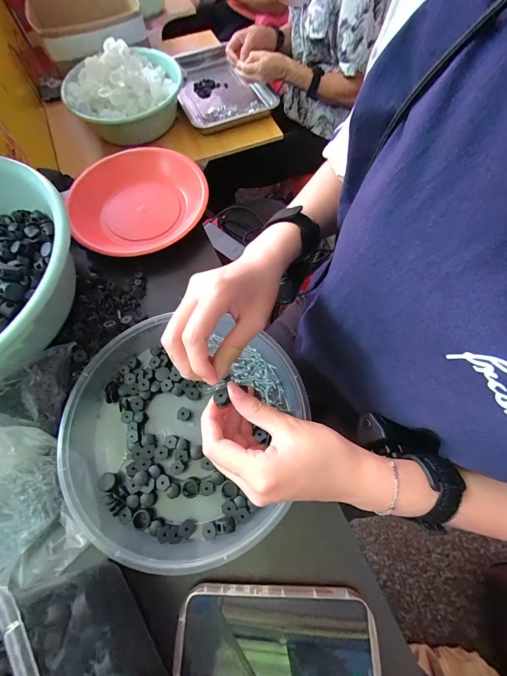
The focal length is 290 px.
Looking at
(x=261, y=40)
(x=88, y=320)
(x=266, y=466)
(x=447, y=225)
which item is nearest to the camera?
(x=447, y=225)

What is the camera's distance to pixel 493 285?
6.02 inches

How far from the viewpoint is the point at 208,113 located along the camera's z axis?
2.825 ft

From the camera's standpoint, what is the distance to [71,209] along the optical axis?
38.3 centimetres

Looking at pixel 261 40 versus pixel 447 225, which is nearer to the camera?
pixel 447 225

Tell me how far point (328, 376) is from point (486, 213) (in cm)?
23.5

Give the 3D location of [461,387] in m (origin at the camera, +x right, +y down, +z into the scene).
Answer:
(0.127, 0.030, 0.175)

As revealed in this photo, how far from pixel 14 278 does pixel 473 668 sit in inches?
47.76

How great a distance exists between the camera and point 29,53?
95.0 cm

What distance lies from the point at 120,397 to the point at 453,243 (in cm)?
32.2

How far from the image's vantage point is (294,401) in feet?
1.019

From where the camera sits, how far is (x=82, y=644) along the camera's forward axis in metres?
0.221

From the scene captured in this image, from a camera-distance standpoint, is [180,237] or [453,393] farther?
[180,237]

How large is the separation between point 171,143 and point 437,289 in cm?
90.1

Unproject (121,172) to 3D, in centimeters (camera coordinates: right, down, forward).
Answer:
(-19.8, -24.9, 43.0)

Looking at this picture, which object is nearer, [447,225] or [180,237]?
[447,225]

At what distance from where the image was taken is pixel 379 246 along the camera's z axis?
0.640ft

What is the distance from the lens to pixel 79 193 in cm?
40.9

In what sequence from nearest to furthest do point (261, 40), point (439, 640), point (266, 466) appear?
point (266, 466) → point (439, 640) → point (261, 40)

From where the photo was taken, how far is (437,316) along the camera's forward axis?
174 millimetres

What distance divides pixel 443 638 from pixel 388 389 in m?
1.063

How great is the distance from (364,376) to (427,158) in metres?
0.177

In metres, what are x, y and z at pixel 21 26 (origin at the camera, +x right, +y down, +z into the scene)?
(-0.685, -0.920, 0.844)
